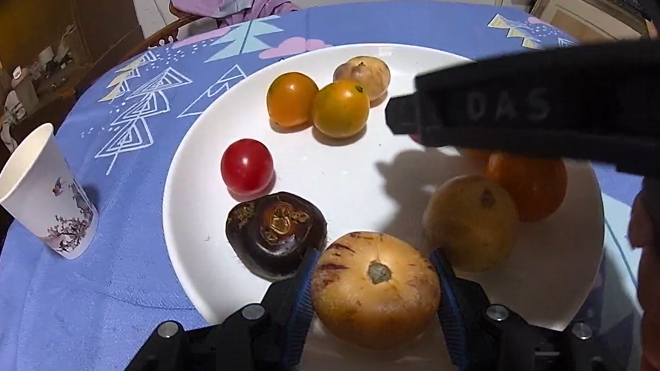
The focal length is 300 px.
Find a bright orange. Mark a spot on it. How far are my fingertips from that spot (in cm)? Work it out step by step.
Where the fingertips would meet: pixel (373, 261), depth ≈ 13.1 cm
Bright orange: pixel (292, 92), depth ≈ 18.4 cm
Ahead = object depth - fingertip depth = 18.4 - 13.1 = 5.3 cm
Right of the fingertips ≈ -5.4 cm
Down from the fingertips ≈ -9.6 cm
Distance = √(ahead² + right² + down²) = √(5.3² + (-5.4)² + (-9.6)²) = 12.2 cm
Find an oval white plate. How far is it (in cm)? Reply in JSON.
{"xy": [377, 183], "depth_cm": 17.5}
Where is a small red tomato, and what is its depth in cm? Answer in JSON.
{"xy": [247, 161], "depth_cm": 14.7}
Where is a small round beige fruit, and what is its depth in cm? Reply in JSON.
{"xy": [374, 291], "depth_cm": 9.0}
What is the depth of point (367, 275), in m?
0.093
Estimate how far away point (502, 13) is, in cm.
45.0
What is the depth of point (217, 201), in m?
0.153
